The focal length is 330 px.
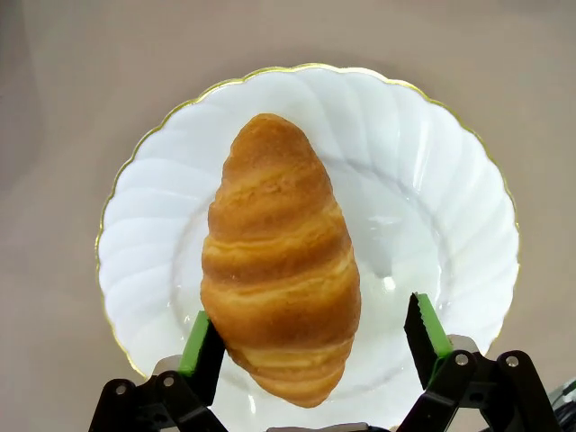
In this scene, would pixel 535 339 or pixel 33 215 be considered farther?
pixel 535 339

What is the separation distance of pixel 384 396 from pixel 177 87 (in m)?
0.208

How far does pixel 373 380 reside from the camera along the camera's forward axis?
175mm

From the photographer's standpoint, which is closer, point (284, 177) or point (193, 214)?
point (284, 177)

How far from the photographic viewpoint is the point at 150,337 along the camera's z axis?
163mm

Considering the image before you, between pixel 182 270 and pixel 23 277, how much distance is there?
0.423 ft

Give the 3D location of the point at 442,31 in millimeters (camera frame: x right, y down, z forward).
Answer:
(72, -89, 124)

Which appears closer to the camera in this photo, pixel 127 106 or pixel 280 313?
pixel 280 313

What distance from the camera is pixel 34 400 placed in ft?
0.696

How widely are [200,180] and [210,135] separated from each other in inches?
0.78

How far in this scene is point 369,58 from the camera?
0.424ft

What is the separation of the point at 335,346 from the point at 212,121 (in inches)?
3.97

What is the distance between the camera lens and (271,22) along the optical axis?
125mm

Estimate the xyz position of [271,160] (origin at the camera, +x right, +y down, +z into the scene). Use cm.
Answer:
(-0.6, -2.1, 11.0)

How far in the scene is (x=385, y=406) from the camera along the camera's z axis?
0.593ft

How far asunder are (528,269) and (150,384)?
0.208 meters

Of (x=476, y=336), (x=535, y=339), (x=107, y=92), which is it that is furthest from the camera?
(x=535, y=339)

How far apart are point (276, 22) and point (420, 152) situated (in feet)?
0.278

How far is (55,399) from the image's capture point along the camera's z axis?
0.207 meters

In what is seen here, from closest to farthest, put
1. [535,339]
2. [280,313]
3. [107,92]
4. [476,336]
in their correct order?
[280,313]
[107,92]
[476,336]
[535,339]

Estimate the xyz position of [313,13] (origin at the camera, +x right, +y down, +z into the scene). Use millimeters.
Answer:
(11, -91, 123)

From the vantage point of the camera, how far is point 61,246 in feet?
0.521

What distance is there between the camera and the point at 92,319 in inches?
6.87
